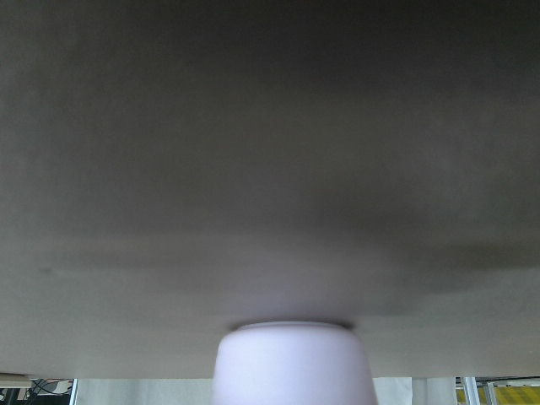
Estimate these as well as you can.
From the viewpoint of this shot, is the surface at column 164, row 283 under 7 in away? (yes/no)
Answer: yes
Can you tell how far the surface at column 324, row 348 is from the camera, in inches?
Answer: 5.3 in
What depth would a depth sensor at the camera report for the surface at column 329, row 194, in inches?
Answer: 2.0 in
